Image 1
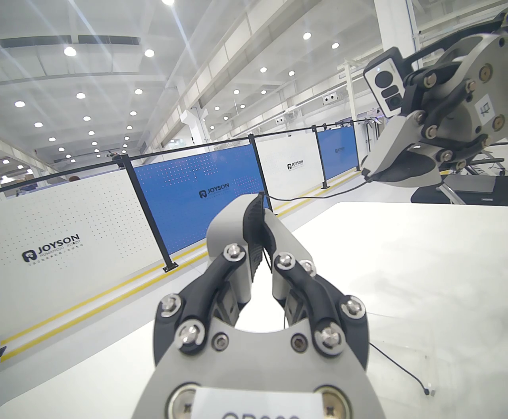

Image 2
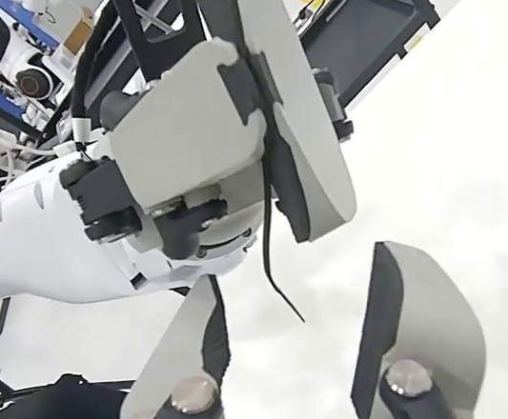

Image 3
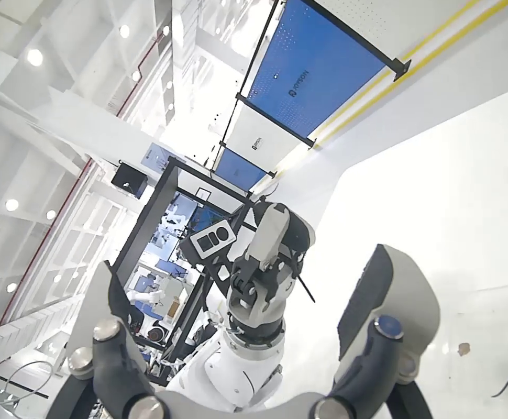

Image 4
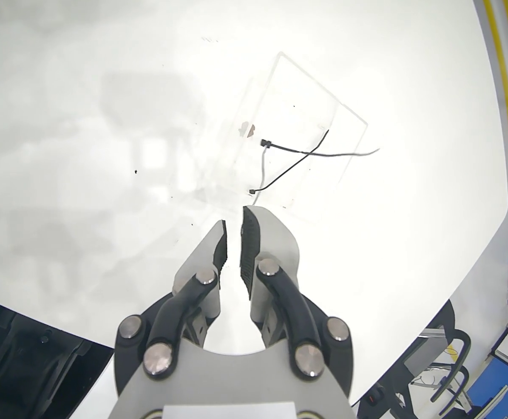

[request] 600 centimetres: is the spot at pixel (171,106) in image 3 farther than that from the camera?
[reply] no
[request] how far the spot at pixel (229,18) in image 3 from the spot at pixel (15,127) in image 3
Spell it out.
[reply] three hundred eighty-two centimetres
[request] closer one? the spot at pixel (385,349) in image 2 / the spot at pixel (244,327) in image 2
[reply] the spot at pixel (385,349) in image 2
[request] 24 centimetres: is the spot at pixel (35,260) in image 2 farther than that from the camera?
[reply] yes
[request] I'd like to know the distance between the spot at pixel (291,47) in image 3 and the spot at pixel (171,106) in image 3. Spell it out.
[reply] three hundred twenty-four centimetres
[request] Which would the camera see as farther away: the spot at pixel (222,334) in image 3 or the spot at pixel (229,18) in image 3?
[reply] the spot at pixel (229,18) in image 3
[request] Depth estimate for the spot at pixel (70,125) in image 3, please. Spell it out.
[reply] two hundred fifty-six centimetres
